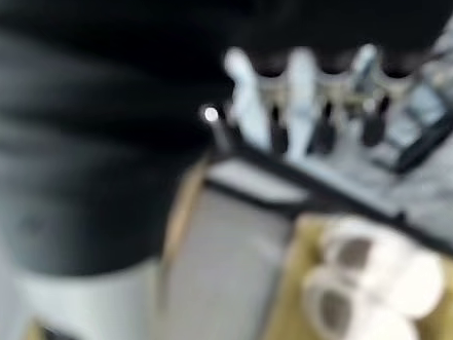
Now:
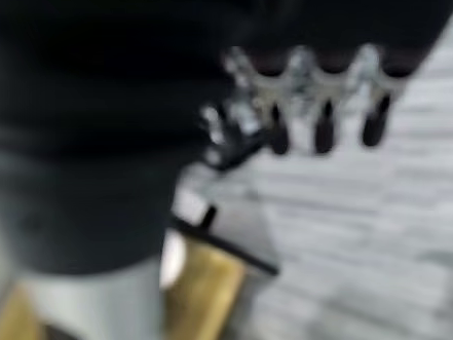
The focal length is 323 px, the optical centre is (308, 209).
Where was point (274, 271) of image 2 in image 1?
out of view
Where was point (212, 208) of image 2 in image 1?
[401, 213]
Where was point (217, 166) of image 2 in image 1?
[395, 168]
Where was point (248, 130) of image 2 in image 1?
[428, 121]
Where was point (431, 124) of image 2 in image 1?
out of view
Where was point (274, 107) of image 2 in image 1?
on the gripper
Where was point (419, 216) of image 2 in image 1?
out of view
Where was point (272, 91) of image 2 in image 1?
on the gripper
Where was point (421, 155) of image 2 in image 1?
out of view
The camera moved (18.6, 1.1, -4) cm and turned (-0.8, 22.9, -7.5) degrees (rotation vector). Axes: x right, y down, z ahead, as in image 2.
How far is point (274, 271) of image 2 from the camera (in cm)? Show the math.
In image 1: out of view, so can't triangulate
Estimated depth ≈ 81.4 cm
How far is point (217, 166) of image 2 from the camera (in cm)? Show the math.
In image 1: (395, 168)
Lens distortion: small
With the camera's turn undone = (395, 168) rotated by (0.8, -22.9, 7.5) degrees = (269, 168)
Parallax in x = 269 - 217 = 52 px
Pixels from centre = 269 - 308 = -39 px
Depth = (focal length · move right - pixels from centre · move ahead) / parallax = (323 · 18.6 - (-39) · (-4)) / 52 = (6007.8 - 156) / 52 = 5851.8 / 52 = 112.5 cm
